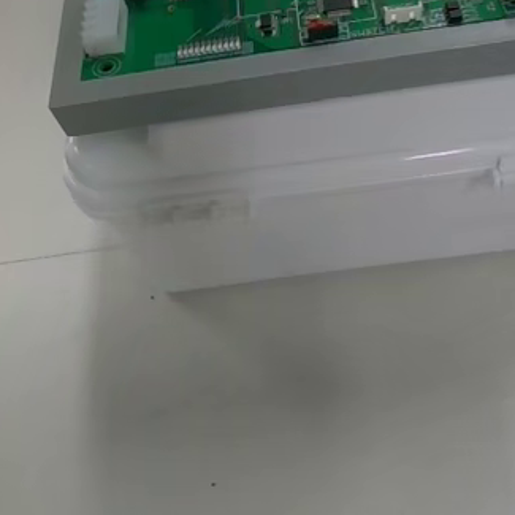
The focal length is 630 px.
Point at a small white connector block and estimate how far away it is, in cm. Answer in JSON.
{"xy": [103, 22], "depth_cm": 20.8}
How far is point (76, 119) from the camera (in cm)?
20.9
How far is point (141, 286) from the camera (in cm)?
35.2
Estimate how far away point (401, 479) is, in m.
0.29
